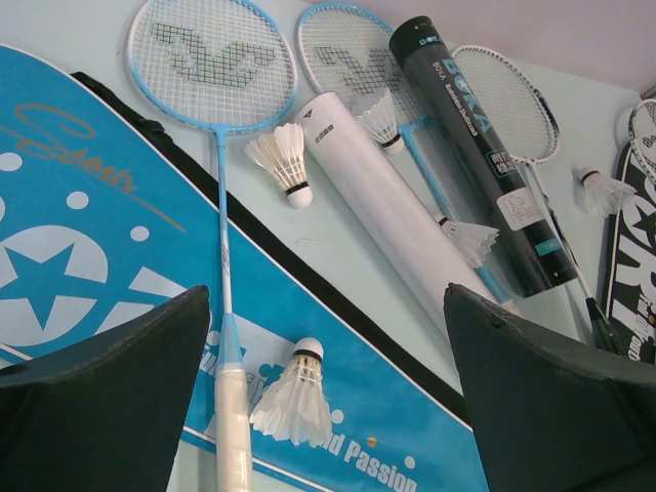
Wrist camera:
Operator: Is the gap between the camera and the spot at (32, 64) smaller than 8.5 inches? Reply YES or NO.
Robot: NO.
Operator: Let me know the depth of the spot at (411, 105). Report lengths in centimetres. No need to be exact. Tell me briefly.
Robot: The depth of the spot at (411, 105) is 57 centimetres.
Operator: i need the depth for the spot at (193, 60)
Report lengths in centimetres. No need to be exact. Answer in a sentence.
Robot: Along the camera's viewing axis, the spot at (193, 60) is 47 centimetres out.
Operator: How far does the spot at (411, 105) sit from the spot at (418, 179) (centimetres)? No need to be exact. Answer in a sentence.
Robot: In the real scene, the spot at (418, 179) and the spot at (411, 105) are separated by 12 centimetres, point to point.
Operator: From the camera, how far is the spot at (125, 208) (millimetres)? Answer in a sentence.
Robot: The spot at (125, 208) appears at a camera distance of 370 millimetres.
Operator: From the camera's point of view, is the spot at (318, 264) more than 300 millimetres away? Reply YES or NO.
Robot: YES.
